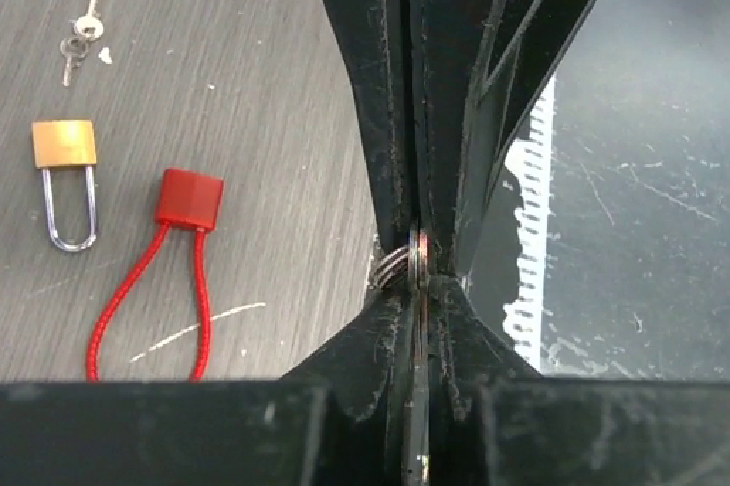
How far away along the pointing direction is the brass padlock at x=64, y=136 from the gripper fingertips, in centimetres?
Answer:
16.3 cm
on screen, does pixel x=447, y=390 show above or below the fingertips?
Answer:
Below
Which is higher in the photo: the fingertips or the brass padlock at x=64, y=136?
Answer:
The brass padlock at x=64, y=136
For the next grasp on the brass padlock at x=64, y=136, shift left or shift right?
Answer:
Left
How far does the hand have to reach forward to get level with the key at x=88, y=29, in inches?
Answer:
9.3 in
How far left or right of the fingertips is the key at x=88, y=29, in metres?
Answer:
Left 0.200 m
